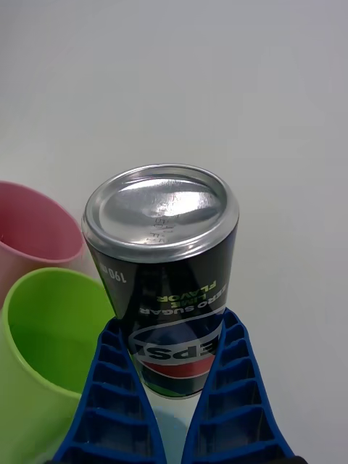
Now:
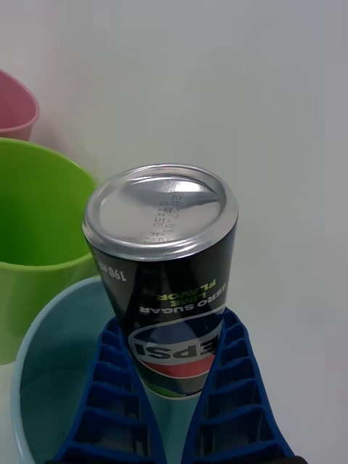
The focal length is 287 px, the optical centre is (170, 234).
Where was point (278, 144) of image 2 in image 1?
[276, 304]
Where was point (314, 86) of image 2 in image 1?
[302, 269]
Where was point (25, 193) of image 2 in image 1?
[60, 311]
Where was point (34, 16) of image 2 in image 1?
[89, 168]
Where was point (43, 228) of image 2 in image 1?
[65, 342]
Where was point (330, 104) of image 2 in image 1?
[313, 283]
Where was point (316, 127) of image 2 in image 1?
[304, 297]
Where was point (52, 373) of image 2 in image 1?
out of view
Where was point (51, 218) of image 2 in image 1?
[75, 335]
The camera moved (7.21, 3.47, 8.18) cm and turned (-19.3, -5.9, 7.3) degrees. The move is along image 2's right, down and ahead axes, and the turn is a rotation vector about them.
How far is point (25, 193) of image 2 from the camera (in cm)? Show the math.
Same point in image 1: (60, 311)
Lens distortion: small
Corrected for the turn = (60, 311) rotated by (19.3, 5.9, -7.3) degrees = (100, 222)
Disparity in x = 100 - 25 = 75 px
Pixels from centre = 100 - 170 = -70 px
Depth = (focal length × move right - pixels from centre × move ahead) / disparity = (287 × 7.21 - (-70) × 8.18) / 75 = (2069.27 - (-572.6)) / 75 = 2641.87 / 75 = 35.2 cm
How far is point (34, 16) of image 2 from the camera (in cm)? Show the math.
Same point in image 1: (89, 168)
Lens distortion: too large to triangulate
Depth by eye ≈ 42.0 cm
